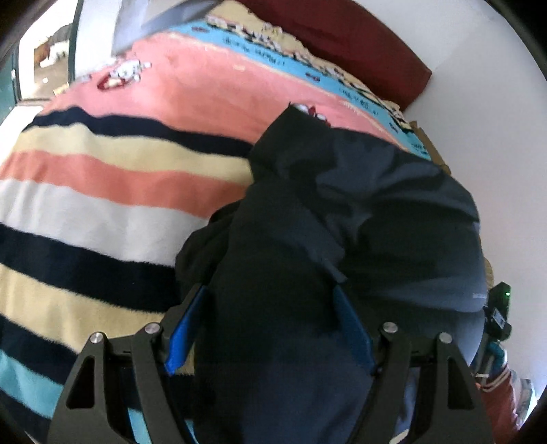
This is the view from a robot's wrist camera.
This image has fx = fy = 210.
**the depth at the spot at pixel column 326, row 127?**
14.0 centimetres

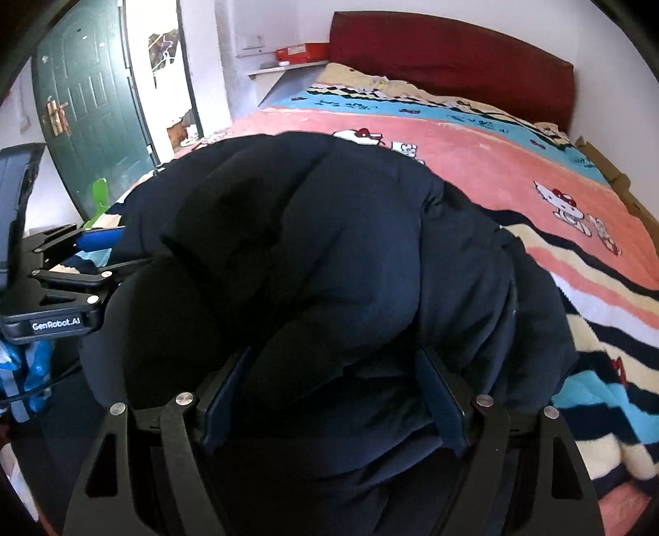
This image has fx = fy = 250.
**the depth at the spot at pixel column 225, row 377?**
8.3 centimetres

